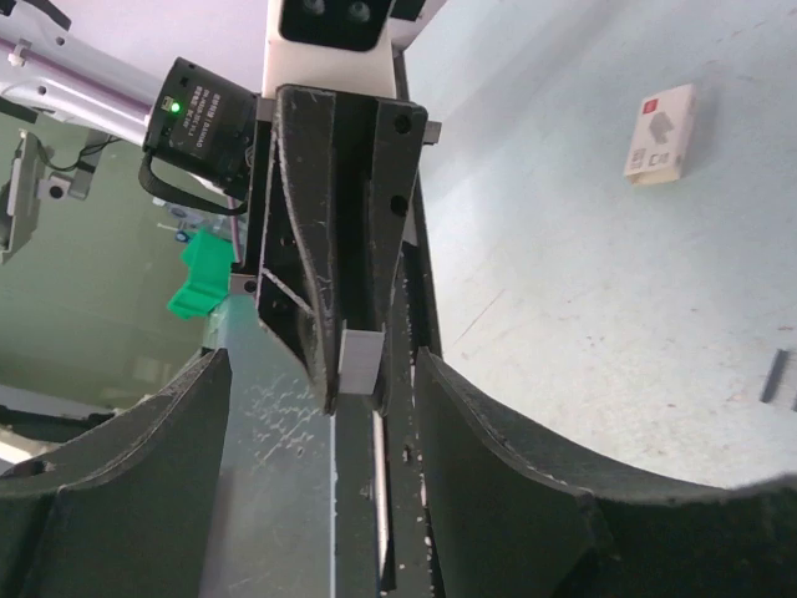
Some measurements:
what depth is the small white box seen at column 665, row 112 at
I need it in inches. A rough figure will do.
Roughly 13in from the viewpoint.
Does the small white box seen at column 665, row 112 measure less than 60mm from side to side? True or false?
true
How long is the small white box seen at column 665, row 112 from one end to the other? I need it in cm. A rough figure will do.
Approximately 6cm.
